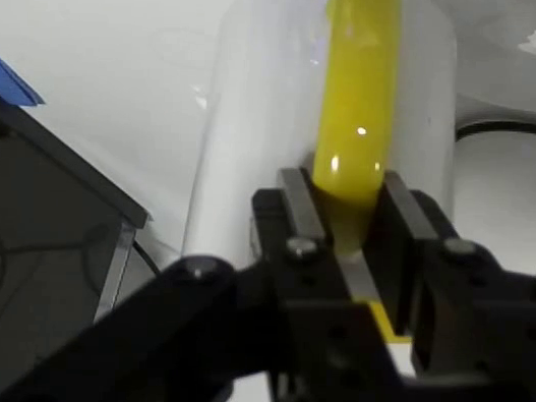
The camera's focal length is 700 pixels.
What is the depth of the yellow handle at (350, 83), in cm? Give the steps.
Actual size: about 1.6 cm
Opposite edges: (326, 81), (395, 88)
Size in the image = sqrt((395 - 326)^2 + (88 - 81)^2) = 69 px
Distance from the camera = focal length * actual size / size in the image = 700 * 1.6 / 69 = 16.2 cm
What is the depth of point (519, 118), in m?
0.457
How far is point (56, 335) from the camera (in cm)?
63.9
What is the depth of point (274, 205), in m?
0.155
